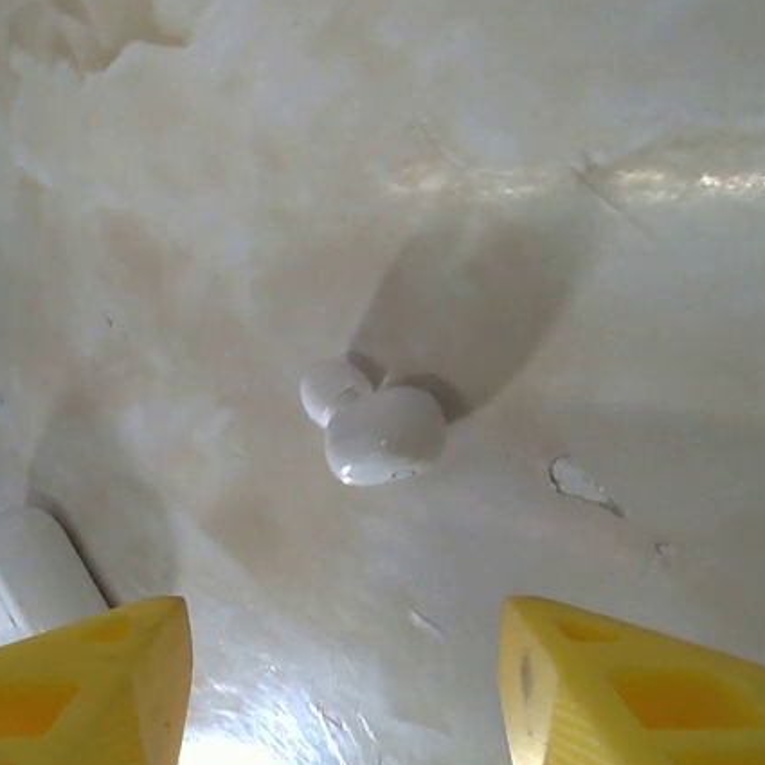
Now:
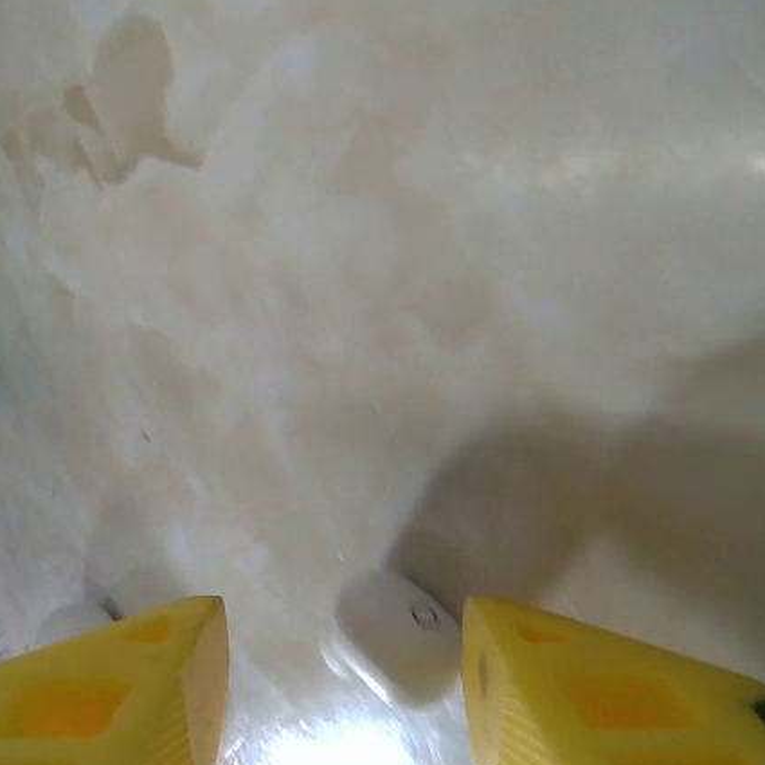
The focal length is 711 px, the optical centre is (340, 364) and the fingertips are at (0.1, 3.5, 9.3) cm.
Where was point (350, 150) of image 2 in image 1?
[332, 16]
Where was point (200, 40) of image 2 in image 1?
out of view
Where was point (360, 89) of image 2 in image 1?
out of view
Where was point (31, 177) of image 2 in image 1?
[5, 73]
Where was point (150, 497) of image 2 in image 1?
[108, 383]
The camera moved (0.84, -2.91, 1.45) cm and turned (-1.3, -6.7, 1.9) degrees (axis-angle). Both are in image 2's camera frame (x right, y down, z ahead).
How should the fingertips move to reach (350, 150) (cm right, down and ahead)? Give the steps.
Same point in image 1: (332, 16)
Lens distortion: small
With the camera's turn undone = (332, 16) rotated by (1.3, 6.7, -1.9) degrees = (404, -7)
Disparity in y = -7 - 150 = -157 px
Pixels from centre = -7 - 364 = -371 px
Depth = (focal length * move down - pixels from centre * move ahead) / disparity = (711 * (-2.91) - (-371) * 1.45) / (-157) = (-2069.01 - (-537.95)) / (-157) = -1531.06 / (-157) = 9.8 cm
Right of the camera = (x - centre x) * depth / focal length = (350 - 340) * 9.8 / 711 = 0.1 cm
Down from the camera = (y - centre y) * depth / focal length = (150 - 364) * 9.8 / 711 = -2.9 cm
From the fingertips = (right, down, depth) - fingertips = (0.1, -2.9, 9.8) - (0.1, 3.5, 9.3) = (0.0, -6.4, 0.5) cm
Between the fingers? no
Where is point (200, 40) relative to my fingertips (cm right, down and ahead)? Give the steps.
Same point in image 1: out of view, so can't triangulate
Depth ≈ 11.1 cm
Right of the camera = (x - centre x) * depth / focal length = (200 - 340) * 11.1 / 711 = -2.2 cm
Down from the camera = (y - centre y) * depth / focal length = (40 - 364) * 11.1 / 711 = -5.1 cm
From the fingertips = (right, down, depth) - fingertips = (-2.2, -5.1, 11.1) - (0.1, 3.5, 9.3) = (-2.3, -8.6, 1.8) cm
Between the fingers? no
